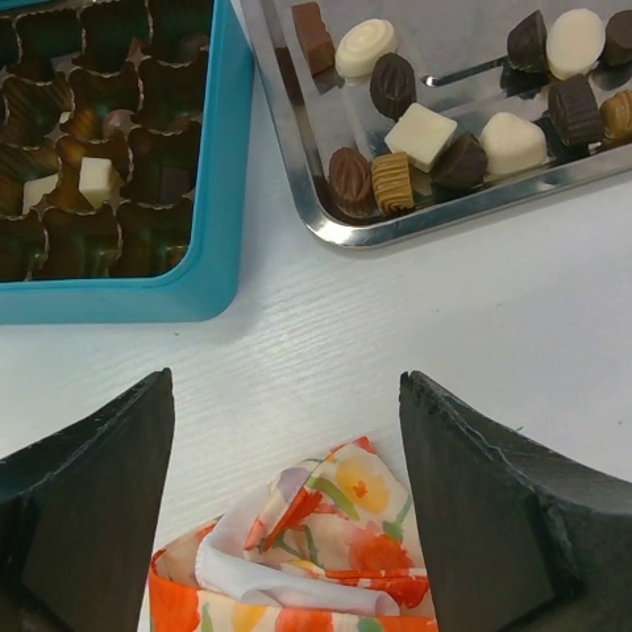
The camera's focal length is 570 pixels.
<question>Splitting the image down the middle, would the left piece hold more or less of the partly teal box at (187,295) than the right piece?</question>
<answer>more</answer>
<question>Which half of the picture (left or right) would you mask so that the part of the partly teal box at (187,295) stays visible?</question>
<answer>right</answer>
